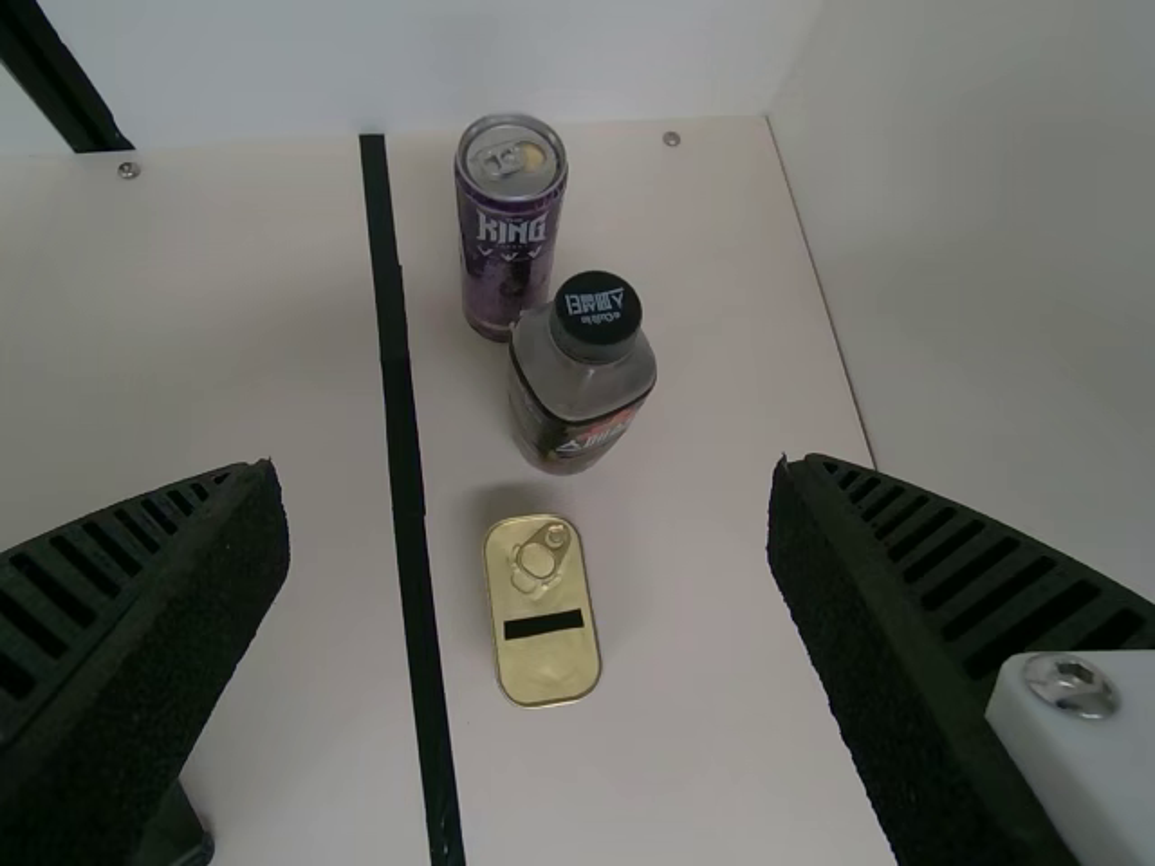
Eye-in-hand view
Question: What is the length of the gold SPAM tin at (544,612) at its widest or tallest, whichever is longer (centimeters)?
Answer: 10.0

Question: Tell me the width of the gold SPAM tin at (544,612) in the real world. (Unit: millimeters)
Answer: 53

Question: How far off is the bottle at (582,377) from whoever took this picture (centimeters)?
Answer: 33.1

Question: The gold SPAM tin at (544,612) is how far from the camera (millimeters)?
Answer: 383

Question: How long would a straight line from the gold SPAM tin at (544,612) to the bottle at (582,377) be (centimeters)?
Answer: 13.4

